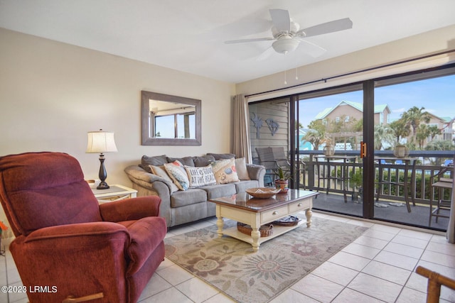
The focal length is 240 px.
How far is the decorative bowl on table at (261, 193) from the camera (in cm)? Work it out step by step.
Opposite edges: (245, 191), (280, 191)
Real size ≈ 40.0 cm
Apparent size = 280 − 245 = 35 px
Distance from the camera = focal length × real size ÷ apparent size = 240 × 40.0 ÷ 35 = 274.3 cm
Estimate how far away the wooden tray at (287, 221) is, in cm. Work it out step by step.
Opposite edges: (271, 223), (298, 222)
Real size ≈ 34.2 cm
Apparent size = √((298 − 271)² + (223 − 222)²) = 27 px
Distance from the camera = focal length × real size ÷ apparent size = 240 × 34.2 ÷ 27 = 304.0 cm
